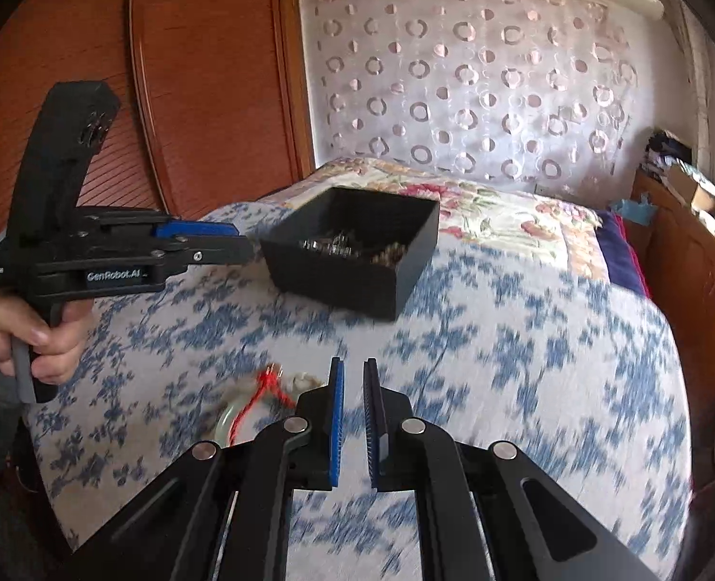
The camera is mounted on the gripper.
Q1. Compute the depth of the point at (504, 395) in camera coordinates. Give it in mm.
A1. 173mm

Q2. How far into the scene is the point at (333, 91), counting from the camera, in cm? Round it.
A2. 188cm

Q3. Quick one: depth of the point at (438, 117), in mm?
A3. 1715mm

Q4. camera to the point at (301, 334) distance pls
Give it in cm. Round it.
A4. 23cm

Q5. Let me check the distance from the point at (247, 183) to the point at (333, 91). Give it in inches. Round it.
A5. 53in

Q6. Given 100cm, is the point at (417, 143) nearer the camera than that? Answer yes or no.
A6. no

